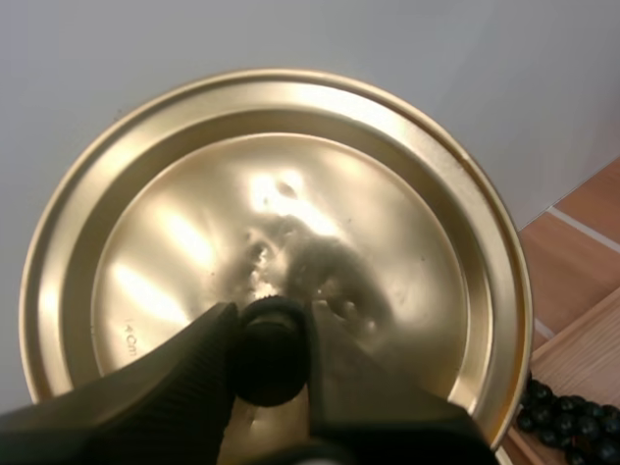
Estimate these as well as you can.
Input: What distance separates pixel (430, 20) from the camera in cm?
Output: 30.7 centimetres from the camera.
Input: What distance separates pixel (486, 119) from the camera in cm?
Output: 41.0 centimetres from the camera.
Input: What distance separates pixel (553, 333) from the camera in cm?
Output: 48.4 centimetres from the camera.
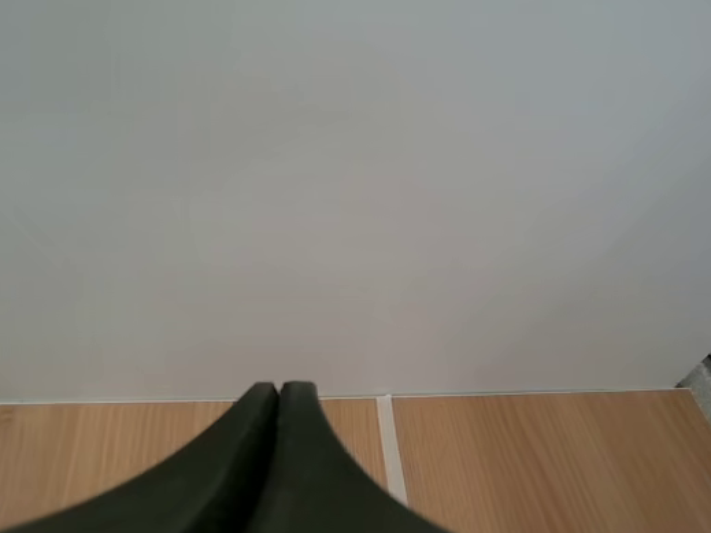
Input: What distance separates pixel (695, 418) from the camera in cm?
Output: 44.6 centimetres from the camera.
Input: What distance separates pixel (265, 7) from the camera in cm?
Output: 19.8 centimetres from the camera.
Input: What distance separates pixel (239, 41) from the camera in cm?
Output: 20.6 centimetres from the camera.
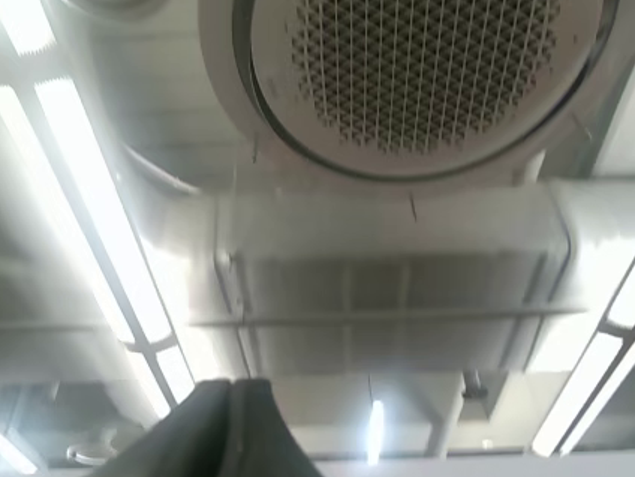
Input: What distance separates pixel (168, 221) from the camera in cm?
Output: 146.8 centimetres from the camera.
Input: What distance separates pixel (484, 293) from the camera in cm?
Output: 149.9 centimetres from the camera.
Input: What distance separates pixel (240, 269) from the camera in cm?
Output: 140.9 centimetres from the camera.
